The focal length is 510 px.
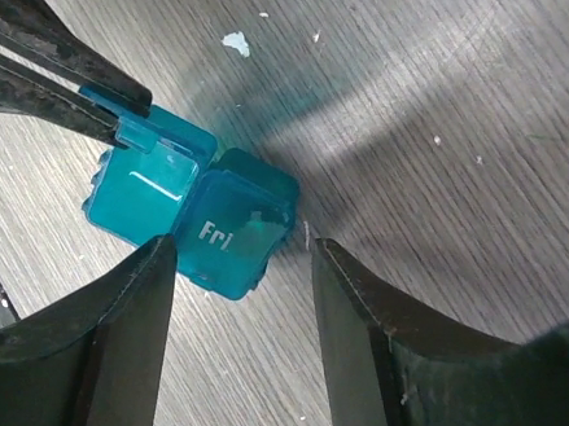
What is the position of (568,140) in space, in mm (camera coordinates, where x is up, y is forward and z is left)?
(17, 125, -68)

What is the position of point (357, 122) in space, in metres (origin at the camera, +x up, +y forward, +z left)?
(0.026, 0.147, -0.021)

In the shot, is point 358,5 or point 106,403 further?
point 358,5

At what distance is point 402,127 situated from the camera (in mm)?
142

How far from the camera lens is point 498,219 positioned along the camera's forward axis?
137 mm

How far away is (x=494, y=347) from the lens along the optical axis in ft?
0.24

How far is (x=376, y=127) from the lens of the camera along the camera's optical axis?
0.475 ft

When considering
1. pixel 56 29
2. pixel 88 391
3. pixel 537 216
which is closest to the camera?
pixel 88 391

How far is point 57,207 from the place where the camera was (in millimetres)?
219

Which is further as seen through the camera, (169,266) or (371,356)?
(169,266)

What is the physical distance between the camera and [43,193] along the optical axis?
22.1cm

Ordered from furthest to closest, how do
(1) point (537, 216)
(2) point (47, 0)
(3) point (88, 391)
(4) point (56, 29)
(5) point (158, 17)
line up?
(2) point (47, 0) → (5) point (158, 17) → (1) point (537, 216) → (4) point (56, 29) → (3) point (88, 391)

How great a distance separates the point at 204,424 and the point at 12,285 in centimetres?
12.4

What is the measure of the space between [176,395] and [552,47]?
18.5 centimetres

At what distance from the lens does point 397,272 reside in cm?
15.5

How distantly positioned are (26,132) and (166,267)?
0.13 metres

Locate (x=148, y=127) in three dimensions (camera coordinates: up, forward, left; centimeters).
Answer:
(1.8, 10.7, 2.9)

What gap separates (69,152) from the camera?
20.6cm

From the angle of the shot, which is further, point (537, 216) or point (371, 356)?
point (537, 216)

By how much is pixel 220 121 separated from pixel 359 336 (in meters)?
0.10

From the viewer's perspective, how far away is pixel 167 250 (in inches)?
5.33

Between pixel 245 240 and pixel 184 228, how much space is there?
1.8cm

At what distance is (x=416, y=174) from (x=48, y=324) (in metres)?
0.10
